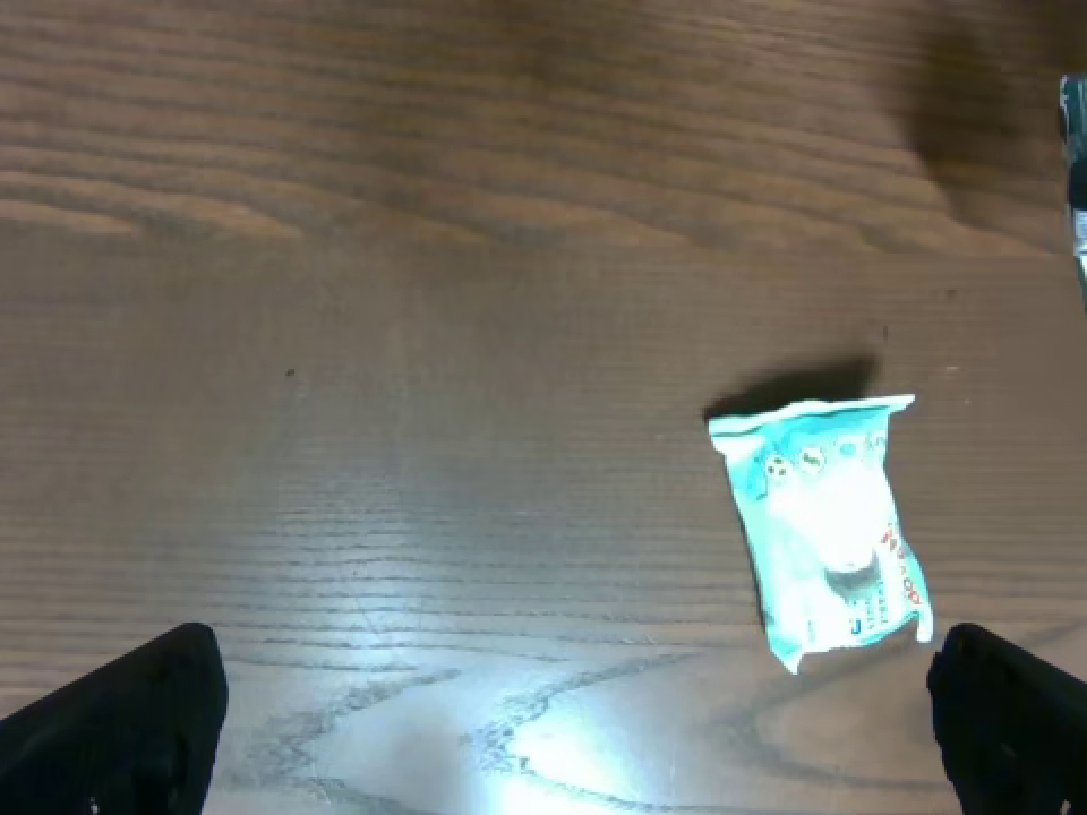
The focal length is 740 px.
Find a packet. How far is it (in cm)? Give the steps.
Location: (841, 576)
Edge pixels: (808, 402), (853, 645)
Span in the image = sqrt((853 - 808)**2 + (645 - 402)**2) = 247 px
Physical span ~ 10.8 cm
Distance = focal length * physical span / span in the image = 740 * 10.8 / 247 = 32.4 cm
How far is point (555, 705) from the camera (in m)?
0.324
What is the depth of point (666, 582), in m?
0.329
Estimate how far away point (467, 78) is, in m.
0.303
